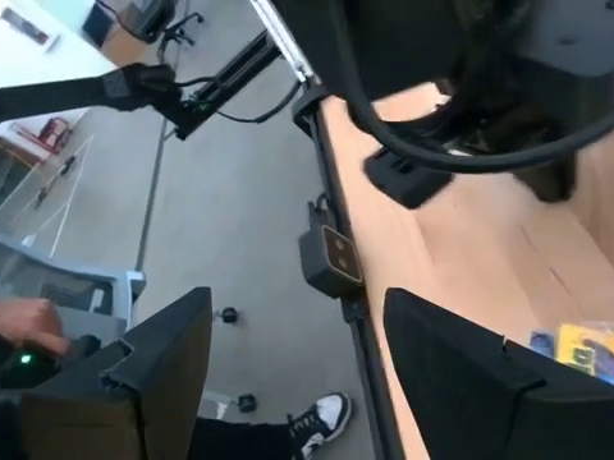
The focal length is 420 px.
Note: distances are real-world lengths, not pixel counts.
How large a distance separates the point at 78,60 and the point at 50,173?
1.349 m

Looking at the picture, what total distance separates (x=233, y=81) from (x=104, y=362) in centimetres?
68.1

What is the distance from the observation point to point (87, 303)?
3.888 ft

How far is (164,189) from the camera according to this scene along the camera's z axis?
259.1 centimetres

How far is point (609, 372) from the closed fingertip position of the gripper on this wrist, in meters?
0.179

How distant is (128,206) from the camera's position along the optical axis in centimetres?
280.7

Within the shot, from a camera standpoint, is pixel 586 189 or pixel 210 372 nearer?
pixel 586 189

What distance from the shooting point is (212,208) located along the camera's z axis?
2.100 metres

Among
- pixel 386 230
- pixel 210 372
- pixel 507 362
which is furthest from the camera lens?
pixel 210 372

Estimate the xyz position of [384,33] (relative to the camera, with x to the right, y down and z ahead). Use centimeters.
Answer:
(2.7, -7.0, 15.2)

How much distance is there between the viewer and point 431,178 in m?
0.242

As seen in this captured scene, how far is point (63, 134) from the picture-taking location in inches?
173.91

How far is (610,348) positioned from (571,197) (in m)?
0.107

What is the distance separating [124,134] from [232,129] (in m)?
1.746

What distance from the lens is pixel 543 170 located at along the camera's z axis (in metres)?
0.276

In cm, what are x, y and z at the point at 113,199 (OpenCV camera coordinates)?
(-147.7, -22.9, 303.0)

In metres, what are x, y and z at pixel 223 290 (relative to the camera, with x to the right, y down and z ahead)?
(-0.356, 0.257, 1.731)

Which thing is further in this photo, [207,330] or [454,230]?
[454,230]

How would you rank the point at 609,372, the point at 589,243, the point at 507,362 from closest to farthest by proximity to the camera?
the point at 507,362, the point at 609,372, the point at 589,243

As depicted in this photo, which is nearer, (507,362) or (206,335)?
(507,362)

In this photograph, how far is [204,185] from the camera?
2270mm

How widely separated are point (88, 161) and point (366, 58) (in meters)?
4.394

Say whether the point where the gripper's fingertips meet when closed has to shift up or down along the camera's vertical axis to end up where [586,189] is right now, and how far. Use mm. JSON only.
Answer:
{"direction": "up", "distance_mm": 44}

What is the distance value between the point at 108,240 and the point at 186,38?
187.8 centimetres

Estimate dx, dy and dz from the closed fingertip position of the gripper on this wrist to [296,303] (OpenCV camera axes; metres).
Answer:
(-0.040, 0.235, 1.333)

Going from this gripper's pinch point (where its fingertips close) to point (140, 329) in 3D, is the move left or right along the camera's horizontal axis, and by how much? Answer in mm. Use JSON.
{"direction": "left", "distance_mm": 30}

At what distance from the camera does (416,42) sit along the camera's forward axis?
6.02 inches
